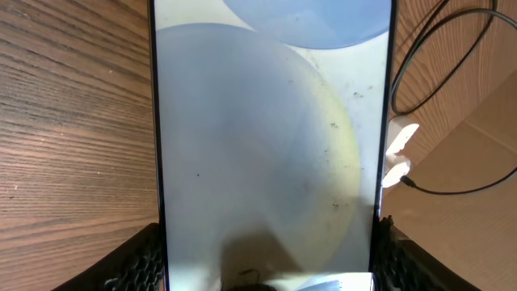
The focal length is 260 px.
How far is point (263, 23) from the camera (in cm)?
7.3
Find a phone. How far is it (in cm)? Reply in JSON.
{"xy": [271, 68], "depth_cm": 7.6}
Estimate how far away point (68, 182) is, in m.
0.17
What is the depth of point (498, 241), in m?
0.60
